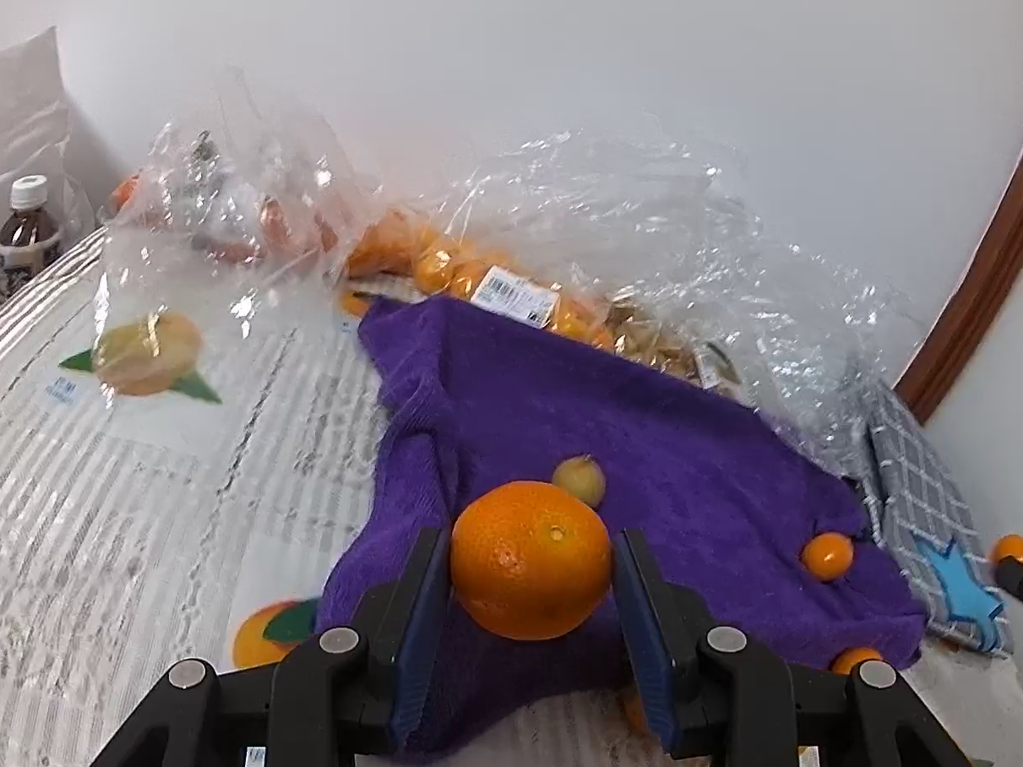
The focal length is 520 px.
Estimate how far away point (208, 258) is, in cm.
23.4
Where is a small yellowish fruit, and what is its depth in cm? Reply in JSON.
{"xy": [579, 476], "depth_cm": 24.3}
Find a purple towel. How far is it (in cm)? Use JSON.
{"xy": [489, 399], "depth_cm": 29.8}
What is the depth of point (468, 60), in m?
0.372
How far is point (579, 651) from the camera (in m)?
0.163
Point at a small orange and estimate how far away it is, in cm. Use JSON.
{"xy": [527, 548], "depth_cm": 10.9}
